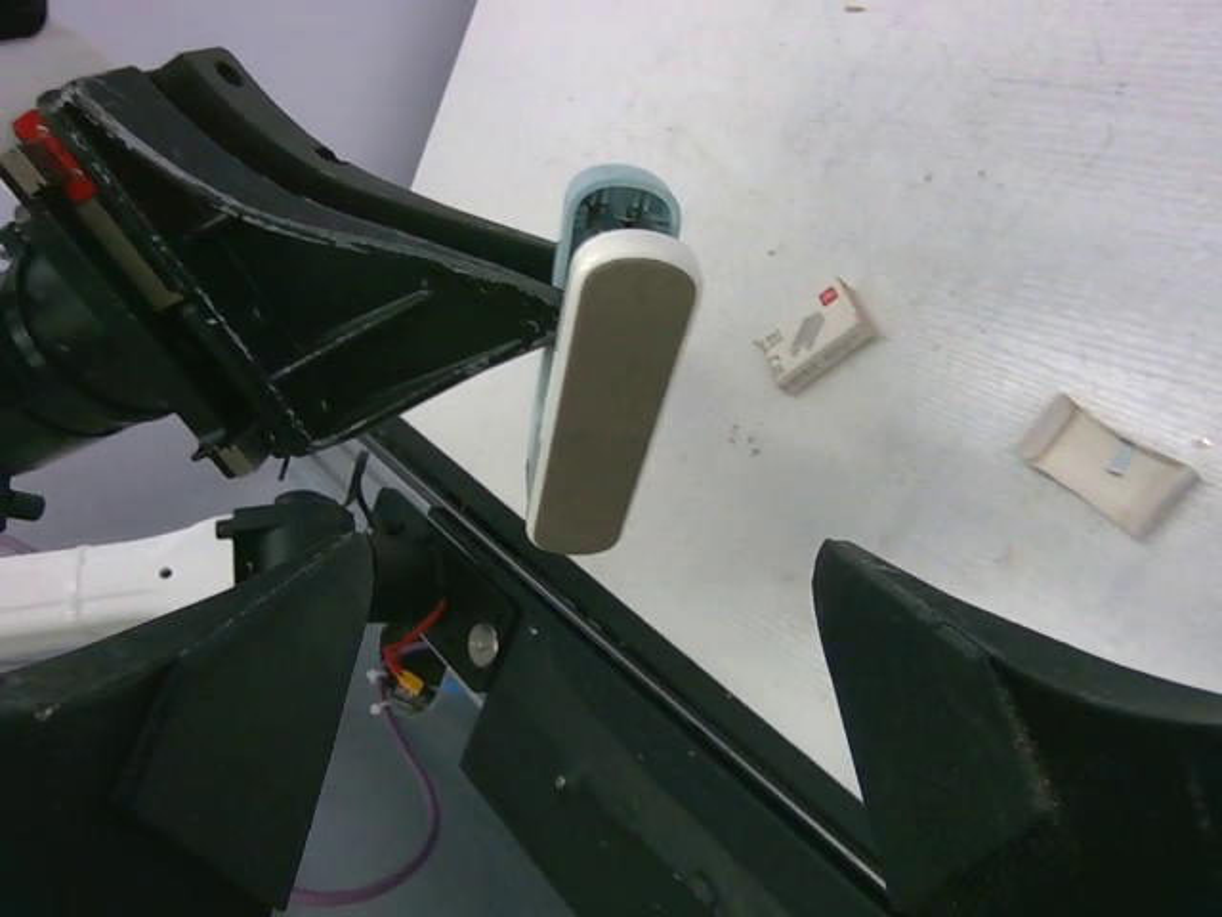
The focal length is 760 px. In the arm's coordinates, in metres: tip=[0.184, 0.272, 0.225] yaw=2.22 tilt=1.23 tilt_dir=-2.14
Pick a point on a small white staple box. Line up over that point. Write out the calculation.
Small white staple box: at (804, 348)
Where the gripper would land: (978, 586)
Offset right in the image ≈ -0.061 m
Offset up in the image ≈ 0.114 m
Image right, in the arm's axes = (cos(yaw), sin(yaw)) = (cos(2.22), sin(2.22)) = (-0.605, 0.797)
Image up, in the arm's axes = (-sin(yaw), cos(yaw)) = (-0.797, -0.605)
Move = offset right × image right + offset up × image up = -0.061 × (-0.605, 0.797) + 0.114 × (-0.797, -0.605) = (-0.054, -0.118) m
Goal = tip + move = (0.184, 0.272) + (-0.054, -0.118) = (0.130, 0.154) m
Distance to move = √((-0.054)² + (-0.118)²) = 0.130 m
Lined up before moving (within 0.02 m)? 0.130 ≥ 0.02, so no
